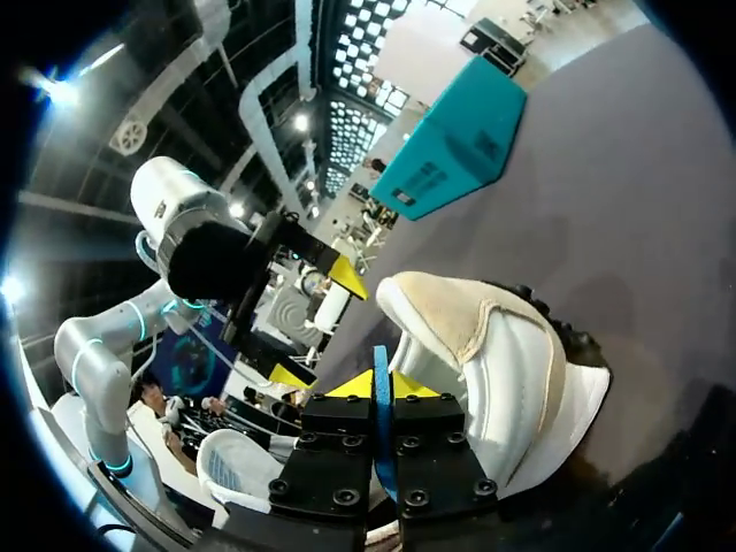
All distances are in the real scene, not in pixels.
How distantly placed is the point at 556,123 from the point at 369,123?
7.572 m

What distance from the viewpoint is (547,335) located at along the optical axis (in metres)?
0.080

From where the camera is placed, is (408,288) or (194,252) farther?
(194,252)

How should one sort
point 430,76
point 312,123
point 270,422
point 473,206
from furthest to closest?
point 312,123, point 430,76, point 270,422, point 473,206

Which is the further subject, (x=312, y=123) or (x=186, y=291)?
(x=312, y=123)

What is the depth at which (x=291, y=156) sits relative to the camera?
6666 millimetres

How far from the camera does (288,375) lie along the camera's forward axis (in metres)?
0.178

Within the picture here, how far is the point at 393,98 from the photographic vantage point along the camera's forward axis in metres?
5.261

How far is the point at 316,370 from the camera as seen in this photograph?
0.801 meters

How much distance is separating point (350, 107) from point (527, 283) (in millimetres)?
7927

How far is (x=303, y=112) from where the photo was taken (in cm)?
585.3

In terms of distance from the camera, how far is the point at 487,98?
11.90 inches

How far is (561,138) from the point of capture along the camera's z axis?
0.197 meters

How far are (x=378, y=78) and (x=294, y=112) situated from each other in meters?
2.719

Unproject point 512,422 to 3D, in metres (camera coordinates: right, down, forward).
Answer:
(0.046, 0.050, 0.067)

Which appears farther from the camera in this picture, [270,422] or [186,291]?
[270,422]

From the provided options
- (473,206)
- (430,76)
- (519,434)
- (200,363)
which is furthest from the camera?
(430,76)

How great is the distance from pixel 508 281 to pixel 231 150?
702.9 cm

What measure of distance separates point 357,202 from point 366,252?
274.3 centimetres

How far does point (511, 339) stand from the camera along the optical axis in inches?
3.00

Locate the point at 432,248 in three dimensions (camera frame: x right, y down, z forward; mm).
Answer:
(85, -59, 415)

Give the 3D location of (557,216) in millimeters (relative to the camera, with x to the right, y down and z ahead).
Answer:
(157, -60, 173)

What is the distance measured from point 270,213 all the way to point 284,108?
24.618 ft
